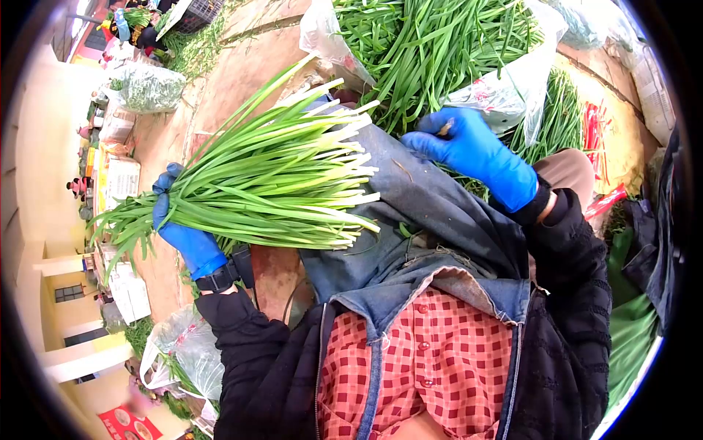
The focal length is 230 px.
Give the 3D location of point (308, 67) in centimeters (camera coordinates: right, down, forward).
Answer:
(-14.9, -56.2, 77.0)

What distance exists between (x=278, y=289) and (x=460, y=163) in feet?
1.42

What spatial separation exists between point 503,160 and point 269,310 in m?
0.53

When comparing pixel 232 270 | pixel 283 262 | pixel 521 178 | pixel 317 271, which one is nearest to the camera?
pixel 521 178

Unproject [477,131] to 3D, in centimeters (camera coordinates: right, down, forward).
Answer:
(13.1, -7.6, 18.8)

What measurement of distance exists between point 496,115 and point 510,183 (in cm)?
32.6

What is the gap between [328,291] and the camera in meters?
0.35

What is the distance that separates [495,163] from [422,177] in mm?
177

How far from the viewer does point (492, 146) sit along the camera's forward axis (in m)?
0.19

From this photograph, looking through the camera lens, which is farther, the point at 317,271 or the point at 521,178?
the point at 317,271

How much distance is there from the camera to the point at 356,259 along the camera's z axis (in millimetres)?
321

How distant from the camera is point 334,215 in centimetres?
24.4

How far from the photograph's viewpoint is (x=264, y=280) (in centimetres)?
46.8

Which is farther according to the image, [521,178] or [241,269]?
[241,269]

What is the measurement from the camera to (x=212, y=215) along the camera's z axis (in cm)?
22.5

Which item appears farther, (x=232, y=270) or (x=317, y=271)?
(x=317, y=271)

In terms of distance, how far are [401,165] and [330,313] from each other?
0.25m

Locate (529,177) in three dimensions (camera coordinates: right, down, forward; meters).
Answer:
(0.192, -0.031, 0.176)

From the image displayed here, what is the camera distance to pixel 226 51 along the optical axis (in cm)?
94.8

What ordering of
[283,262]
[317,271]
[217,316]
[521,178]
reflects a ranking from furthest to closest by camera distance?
[283,262] → [317,271] → [217,316] → [521,178]

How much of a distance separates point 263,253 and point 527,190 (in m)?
0.48

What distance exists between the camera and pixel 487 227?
0.29 metres

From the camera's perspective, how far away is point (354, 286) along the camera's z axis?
1.036ft
